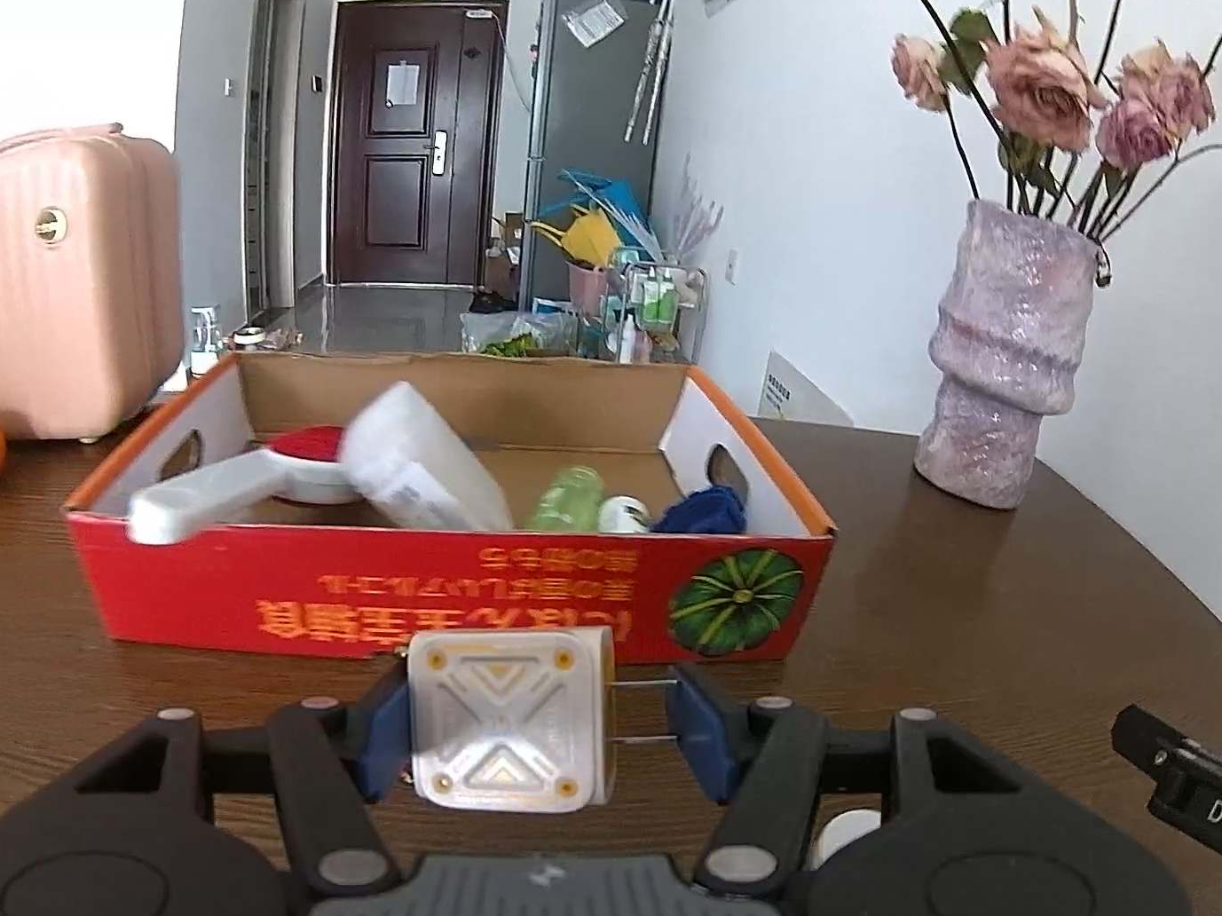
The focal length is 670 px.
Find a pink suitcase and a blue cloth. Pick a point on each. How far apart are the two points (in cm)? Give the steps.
Pink suitcase: at (23, 275), depth ≈ 33.8 cm
Blue cloth: at (702, 510), depth ≈ 34.1 cm
Offset across the image ≈ 48.3 cm
Depth offset = 34.1 - 33.8 = 0.3 cm
Straight-line distance = √(offset across the image² + depth offset²) = √(48.3² + 0.3²) = 48.3 cm
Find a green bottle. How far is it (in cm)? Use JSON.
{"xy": [569, 497], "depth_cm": 35.0}
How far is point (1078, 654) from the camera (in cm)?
30.3
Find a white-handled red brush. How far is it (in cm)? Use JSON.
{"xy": [236, 488], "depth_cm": 24.2}
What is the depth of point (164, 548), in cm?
23.0
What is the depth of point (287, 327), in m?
3.378
